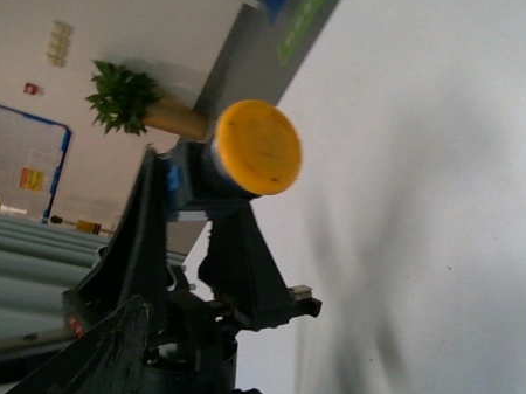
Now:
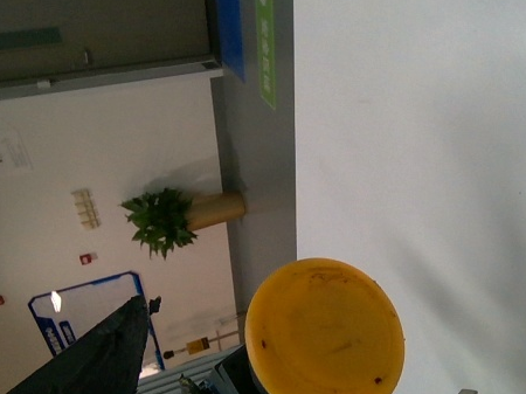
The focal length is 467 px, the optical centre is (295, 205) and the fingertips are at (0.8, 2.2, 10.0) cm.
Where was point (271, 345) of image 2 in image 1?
[234, 126]
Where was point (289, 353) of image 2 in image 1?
[240, 136]
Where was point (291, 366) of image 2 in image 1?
[238, 142]
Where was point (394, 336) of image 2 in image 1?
[294, 168]
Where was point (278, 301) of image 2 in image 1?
[249, 111]
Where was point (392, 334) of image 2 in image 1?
[293, 167]
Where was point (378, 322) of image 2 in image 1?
[290, 156]
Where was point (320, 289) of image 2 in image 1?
[271, 122]
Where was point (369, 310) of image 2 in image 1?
[289, 149]
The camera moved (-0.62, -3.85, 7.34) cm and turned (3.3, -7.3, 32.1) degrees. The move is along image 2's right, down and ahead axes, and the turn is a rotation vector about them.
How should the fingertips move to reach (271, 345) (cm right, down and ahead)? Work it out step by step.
In image 1: (234, 126)
Lens distortion: small
With the camera's turn undone = (234, 126) rotated by (-3.3, 7.3, -32.1) degrees = (266, 180)
Disparity in y = 180 - 345 = -165 px
Pixels from centre = 180 - 205 = -25 px
Depth = (focal length * move down - pixels from centre * move ahead) / disparity = (467 * (-3.85) - (-25) * 7.34) / (-165) = (-1797.95 - (-183.5)) / (-165) = -1614.45 / (-165) = 9.8 cm
Right of the camera = (x - centre x) * depth / focal length = (271 - 295) * 9.8 / 467 = -0.5 cm
Down from the camera = (y - centre y) * depth / focal length = (345 - 205) * 9.8 / 467 = 2.9 cm
Offset = (right, down, depth) - fingertips = (-0.5, 2.9, 9.8) - (0.8, 2.2, 10.0) = (-1.3, 0.7, -0.2) cm
Is that point where the fingertips would close? yes
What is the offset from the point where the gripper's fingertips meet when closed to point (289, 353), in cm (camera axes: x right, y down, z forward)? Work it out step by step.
In image 1: (240, 136)
Lens distortion: small
With the camera's turn undone = (240, 136) rotated by (-3.3, 7.3, -32.1) degrees = (276, 185)
Disparity in y = 185 - 353 = -168 px
Pixels from centre = 185 - 205 = -20 px
Depth = (focal length * move down - pixels from centre * move ahead) / disparity = (467 * (-3.85) - (-20) * 7.34) / (-168) = (-1797.95 - (-146.8)) / (-168) = -1651.15 / (-168) = 9.8 cm
Right of the camera = (x - centre x) * depth / focal length = (289 - 295) * 9.8 / 467 = -0.1 cm
Down from the camera = (y - centre y) * depth / focal length = (353 - 205) * 9.8 / 467 = 3.1 cm
Offset = (right, down, depth) - fingertips = (-0.1, 3.1, 9.8) - (0.8, 2.2, 10.0) = (-0.9, 0.9, -0.2) cm
Is that point where the fingertips would close? yes
